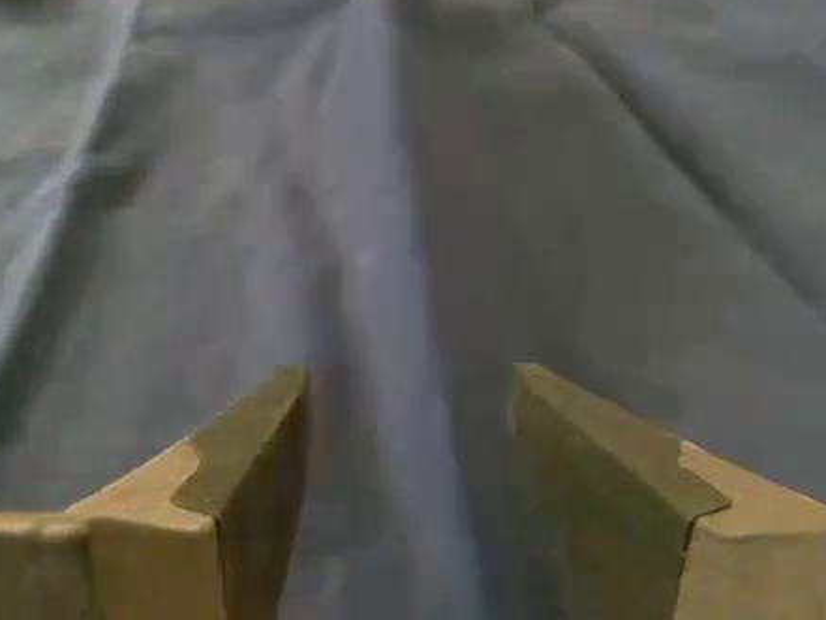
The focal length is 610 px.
- What do the fingertips have to move, sideways, up/down and forward/back, to reach the cloth at column 385, row 226 (centimetres)? A rough figure will do.
- Travel 0 cm left, 1 cm up and 7 cm forward.
